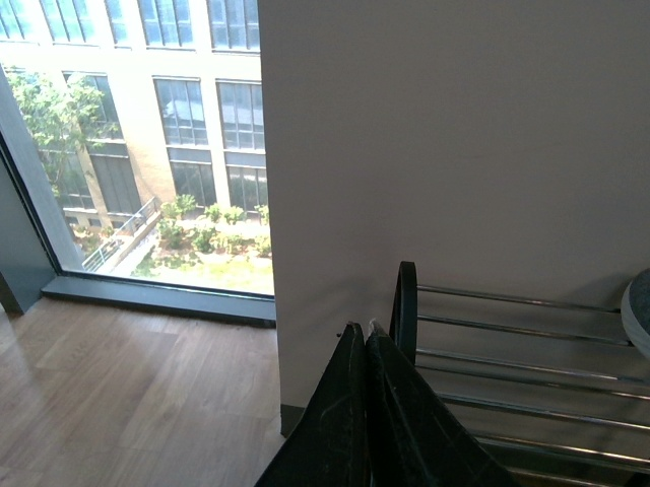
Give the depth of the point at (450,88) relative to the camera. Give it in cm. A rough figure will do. 42 cm
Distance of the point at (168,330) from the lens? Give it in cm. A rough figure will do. 122 cm
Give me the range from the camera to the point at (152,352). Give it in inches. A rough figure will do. 45 in
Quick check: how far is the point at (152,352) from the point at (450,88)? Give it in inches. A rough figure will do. 42 in
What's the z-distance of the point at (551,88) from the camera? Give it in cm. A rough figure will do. 40 cm
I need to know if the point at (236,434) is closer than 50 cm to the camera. no
